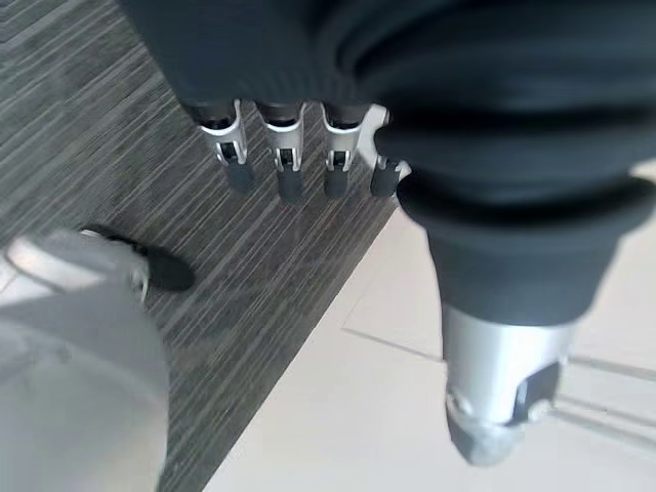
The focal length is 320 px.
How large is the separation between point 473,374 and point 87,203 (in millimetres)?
646

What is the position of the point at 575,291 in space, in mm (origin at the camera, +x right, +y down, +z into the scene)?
(45, 5, 59)

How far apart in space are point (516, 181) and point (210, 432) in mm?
717

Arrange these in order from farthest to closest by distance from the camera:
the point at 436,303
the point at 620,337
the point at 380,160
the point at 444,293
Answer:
the point at 436,303
the point at 620,337
the point at 380,160
the point at 444,293

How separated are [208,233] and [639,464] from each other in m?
0.668

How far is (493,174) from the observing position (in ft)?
0.167

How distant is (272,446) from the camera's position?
60.2cm

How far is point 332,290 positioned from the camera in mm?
778

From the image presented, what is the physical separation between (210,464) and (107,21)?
32.75 inches

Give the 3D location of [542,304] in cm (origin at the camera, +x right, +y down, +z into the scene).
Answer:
(4.0, 0.8, 6.1)

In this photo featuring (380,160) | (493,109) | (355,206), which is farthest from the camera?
(355,206)

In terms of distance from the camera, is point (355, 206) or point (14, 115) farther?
point (355, 206)

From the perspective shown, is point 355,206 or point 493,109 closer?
point 493,109

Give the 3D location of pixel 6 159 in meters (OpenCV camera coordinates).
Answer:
(-0.497, -0.161, 0.476)

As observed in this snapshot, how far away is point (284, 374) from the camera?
2.327ft

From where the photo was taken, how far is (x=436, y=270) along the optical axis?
0.239ft

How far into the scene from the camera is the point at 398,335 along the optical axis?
57.2 cm

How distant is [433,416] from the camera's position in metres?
0.422

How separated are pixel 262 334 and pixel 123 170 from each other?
1.318 feet

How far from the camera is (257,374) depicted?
675 mm

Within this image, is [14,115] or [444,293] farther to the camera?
[14,115]

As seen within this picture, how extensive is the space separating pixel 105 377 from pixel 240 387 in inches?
20.44

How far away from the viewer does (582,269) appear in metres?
0.056
